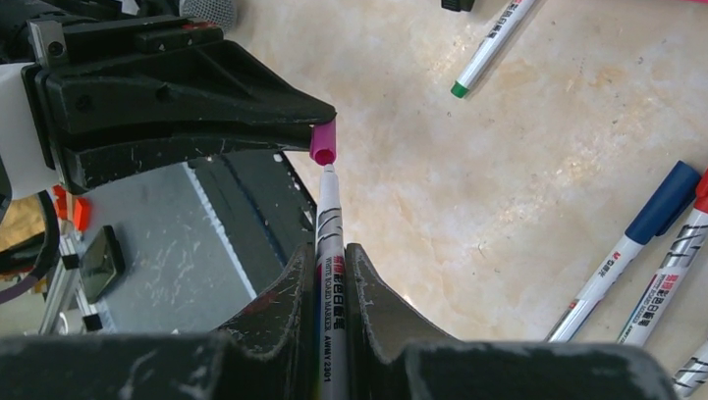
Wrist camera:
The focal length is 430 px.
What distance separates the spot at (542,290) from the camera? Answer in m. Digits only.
0.248

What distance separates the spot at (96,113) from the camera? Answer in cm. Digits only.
17.7

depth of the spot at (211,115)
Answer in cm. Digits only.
20.1

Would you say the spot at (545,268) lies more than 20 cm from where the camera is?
yes

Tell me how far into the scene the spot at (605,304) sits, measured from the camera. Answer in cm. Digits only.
22.7

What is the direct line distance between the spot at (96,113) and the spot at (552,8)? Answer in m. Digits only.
0.234

